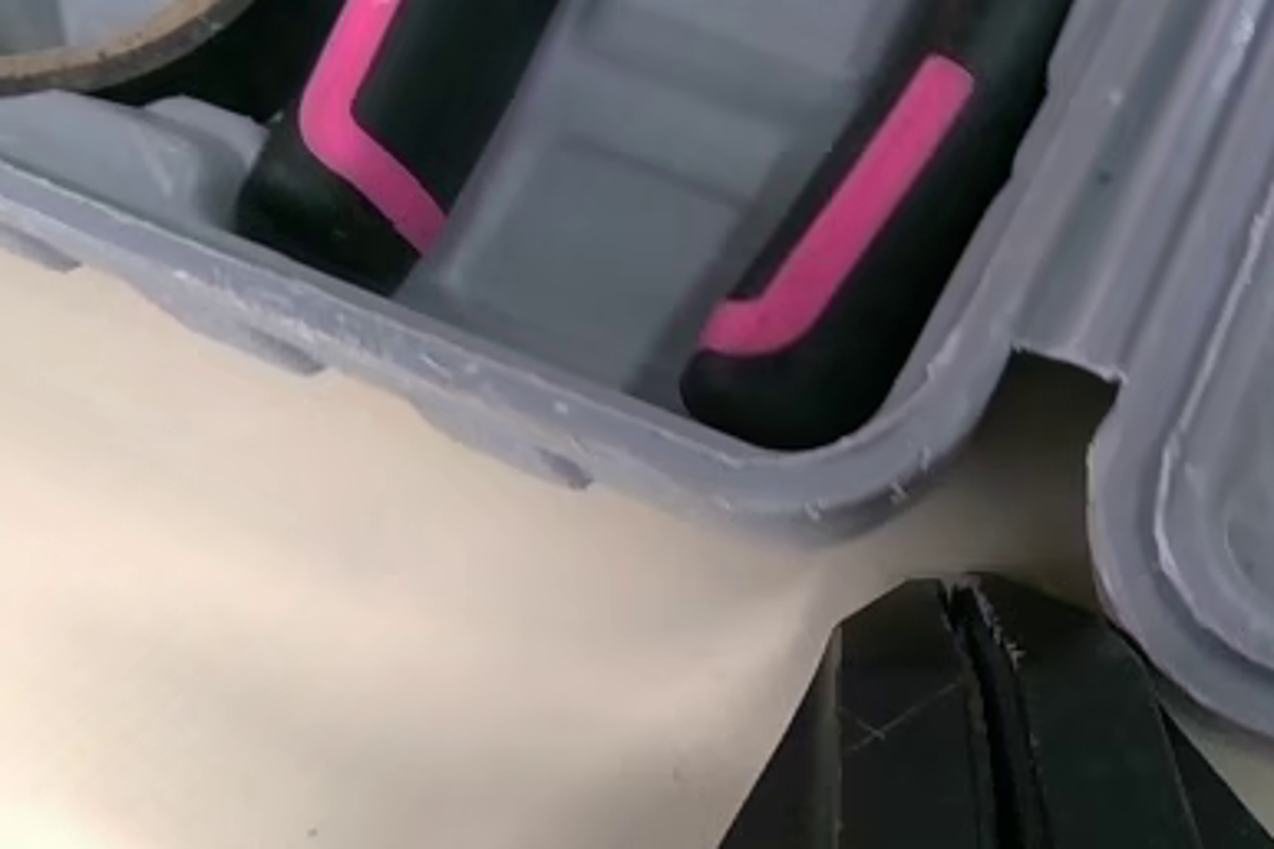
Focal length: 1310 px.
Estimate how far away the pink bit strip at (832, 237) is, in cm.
9.4
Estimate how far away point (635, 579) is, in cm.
10.0
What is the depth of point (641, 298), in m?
0.098
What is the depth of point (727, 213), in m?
0.099
